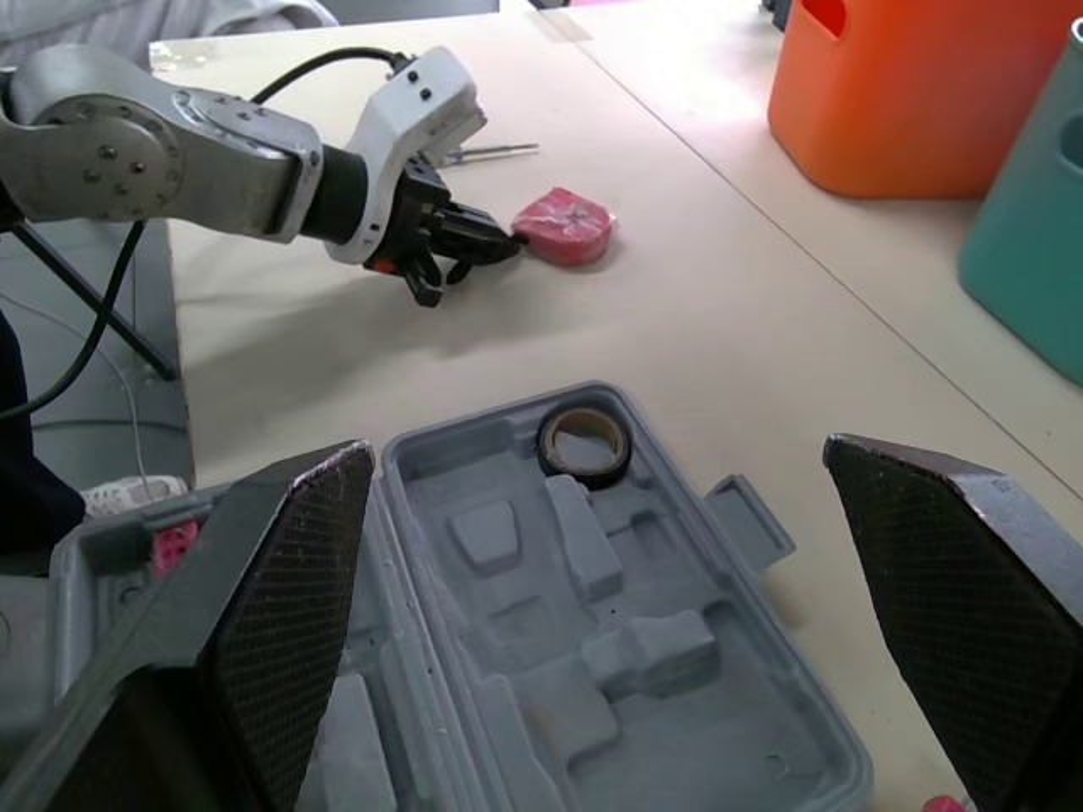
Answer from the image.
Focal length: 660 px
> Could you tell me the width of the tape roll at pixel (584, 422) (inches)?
Approximately 1.7 inches.
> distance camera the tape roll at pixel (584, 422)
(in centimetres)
The tape roll at pixel (584, 422) sits about 32.1 centimetres away.
